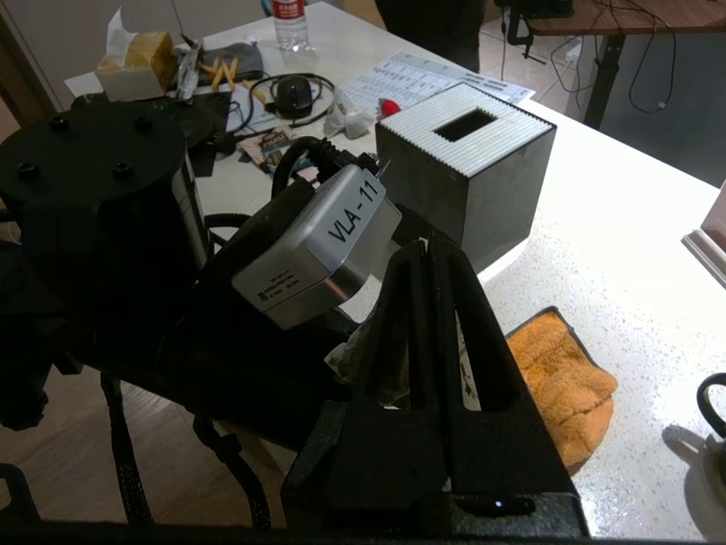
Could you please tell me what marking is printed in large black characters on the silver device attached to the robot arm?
VLA-11

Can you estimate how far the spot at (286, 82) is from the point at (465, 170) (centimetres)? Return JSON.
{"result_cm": 53}

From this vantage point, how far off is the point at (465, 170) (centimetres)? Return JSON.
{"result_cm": 45}

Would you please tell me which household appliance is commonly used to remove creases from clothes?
An iron

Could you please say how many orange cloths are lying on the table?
One

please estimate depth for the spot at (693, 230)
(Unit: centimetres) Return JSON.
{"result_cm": 59}

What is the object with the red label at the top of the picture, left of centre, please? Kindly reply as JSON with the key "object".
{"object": "plastic bottle"}

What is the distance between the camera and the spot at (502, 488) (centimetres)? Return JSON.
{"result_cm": 7}

